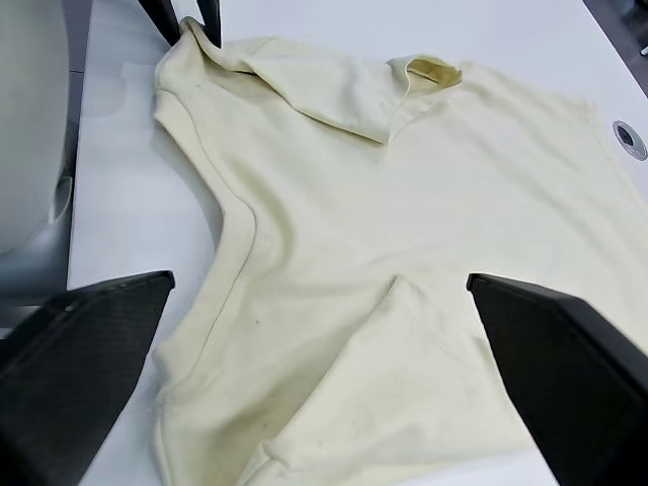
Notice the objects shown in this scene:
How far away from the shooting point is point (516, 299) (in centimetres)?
7.6

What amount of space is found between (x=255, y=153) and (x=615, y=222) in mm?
331

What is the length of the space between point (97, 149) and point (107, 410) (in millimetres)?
159

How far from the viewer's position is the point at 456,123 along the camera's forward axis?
0.273 meters

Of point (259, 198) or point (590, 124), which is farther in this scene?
point (590, 124)

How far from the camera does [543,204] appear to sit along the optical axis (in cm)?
27.0

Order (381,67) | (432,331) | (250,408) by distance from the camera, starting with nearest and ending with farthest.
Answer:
1. (250,408)
2. (432,331)
3. (381,67)

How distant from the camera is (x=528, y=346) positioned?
0.236 ft

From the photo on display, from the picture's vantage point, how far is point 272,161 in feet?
0.648

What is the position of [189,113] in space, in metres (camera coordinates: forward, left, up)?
(0.189, 0.081, 0.090)

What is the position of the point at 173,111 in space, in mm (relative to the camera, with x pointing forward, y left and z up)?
(184, 89, 89)

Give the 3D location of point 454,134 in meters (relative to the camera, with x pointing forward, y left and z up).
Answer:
(0.267, -0.114, 0.110)

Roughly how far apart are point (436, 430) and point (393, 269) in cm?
9.1

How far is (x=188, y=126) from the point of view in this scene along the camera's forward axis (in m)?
0.186

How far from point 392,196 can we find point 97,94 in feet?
0.642

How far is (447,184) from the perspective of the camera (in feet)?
0.799

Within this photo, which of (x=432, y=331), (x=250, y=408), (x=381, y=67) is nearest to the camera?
(x=250, y=408)

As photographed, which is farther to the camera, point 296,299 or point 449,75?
point 449,75

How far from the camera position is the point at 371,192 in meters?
0.216

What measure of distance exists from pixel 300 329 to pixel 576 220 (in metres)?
0.273

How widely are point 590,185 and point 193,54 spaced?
36.2 centimetres

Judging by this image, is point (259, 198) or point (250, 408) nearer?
point (250, 408)

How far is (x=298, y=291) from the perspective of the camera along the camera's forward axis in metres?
0.171
